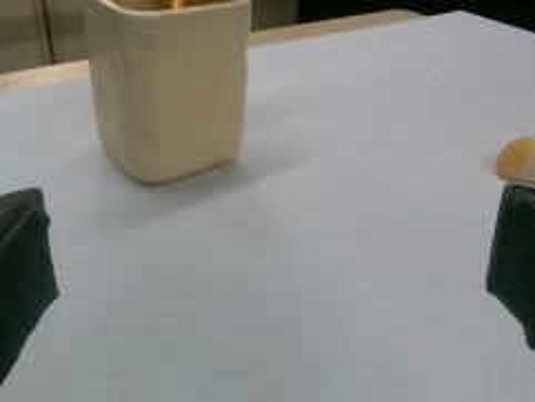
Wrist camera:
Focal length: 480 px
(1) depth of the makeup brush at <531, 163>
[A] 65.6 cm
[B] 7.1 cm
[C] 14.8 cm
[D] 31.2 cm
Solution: D
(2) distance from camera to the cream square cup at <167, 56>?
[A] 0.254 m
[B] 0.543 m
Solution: A
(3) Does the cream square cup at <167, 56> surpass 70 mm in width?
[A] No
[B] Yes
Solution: B
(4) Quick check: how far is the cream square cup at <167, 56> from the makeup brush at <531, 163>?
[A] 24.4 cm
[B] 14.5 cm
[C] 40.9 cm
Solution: A
